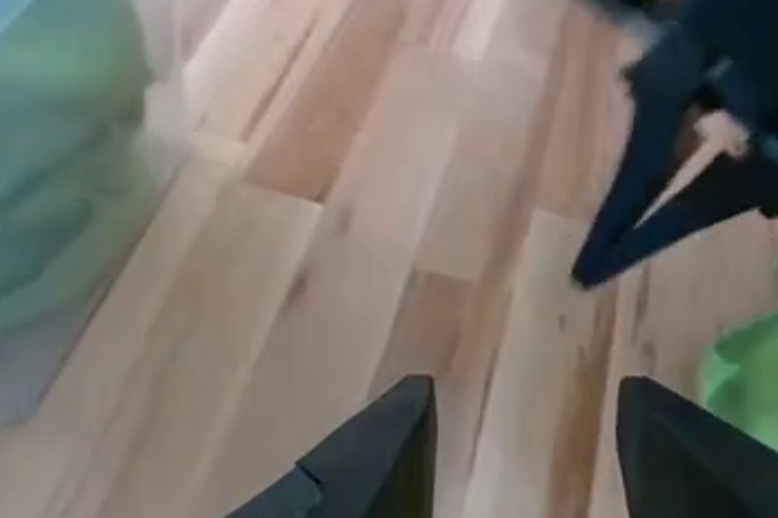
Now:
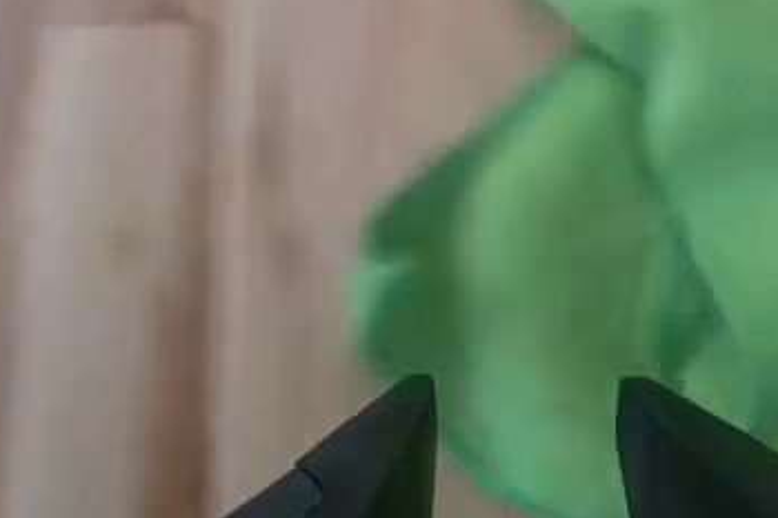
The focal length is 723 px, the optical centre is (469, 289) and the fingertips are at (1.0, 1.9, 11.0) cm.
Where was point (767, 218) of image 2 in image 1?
out of view
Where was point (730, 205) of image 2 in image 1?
out of view
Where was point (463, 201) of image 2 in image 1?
[752, 352]
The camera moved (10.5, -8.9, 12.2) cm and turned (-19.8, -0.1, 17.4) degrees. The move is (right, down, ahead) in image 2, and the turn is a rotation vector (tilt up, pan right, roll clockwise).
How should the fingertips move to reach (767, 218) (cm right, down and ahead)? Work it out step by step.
Match in image 1: out of view, so can't triangulate
Depth ≈ 14.2 cm
Right of the camera = (x - centre x) * depth / focal length = (767 - 469) * 14.2 / 723 = 5.9 cm
Down from the camera = (y - centre y) * depth / focal length = (218 - 289) * 14.2 / 723 = -1.4 cm
From the fingertips = (right, down, depth) - fingertips = (5.9, -1.4, 14.2) - (1.0, 1.9, 11.0) = (4.9, -3.3, 3.2) cm
Would closing now pinch that exact spot? no
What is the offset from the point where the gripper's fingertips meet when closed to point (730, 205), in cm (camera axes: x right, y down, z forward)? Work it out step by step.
Match in image 1: out of view, so can't triangulate
Depth ≈ 14.7 cm
Right of the camera = (x - centre x) * depth / focal length = (730 - 469) * 14.7 / 723 = 5.3 cm
Down from the camera = (y - centre y) * depth / focal length = (205 - 289) * 14.7 / 723 = -1.7 cm
From the fingertips = (right, down, depth) - fingertips = (5.3, -1.7, 14.7) - (1.0, 1.9, 11.0) = (4.3, -3.6, 3.7) cm
Would closing now pinch that exact spot? no
